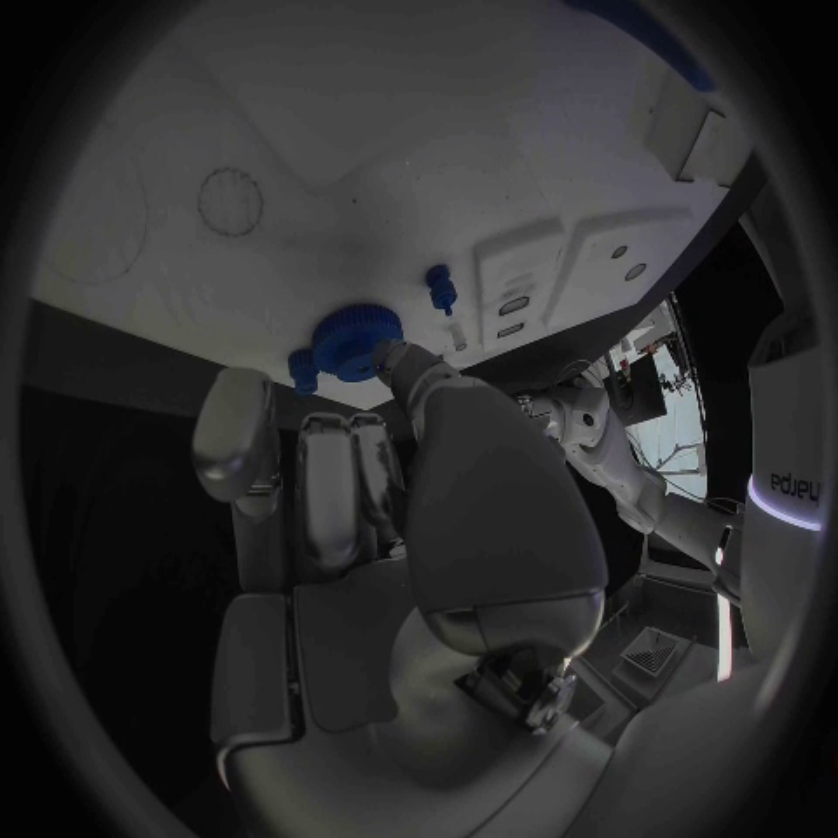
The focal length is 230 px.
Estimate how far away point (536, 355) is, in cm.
31.5
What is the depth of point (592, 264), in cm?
12.1
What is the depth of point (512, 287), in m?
0.133
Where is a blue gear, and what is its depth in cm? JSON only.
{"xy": [344, 341], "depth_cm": 12.9}
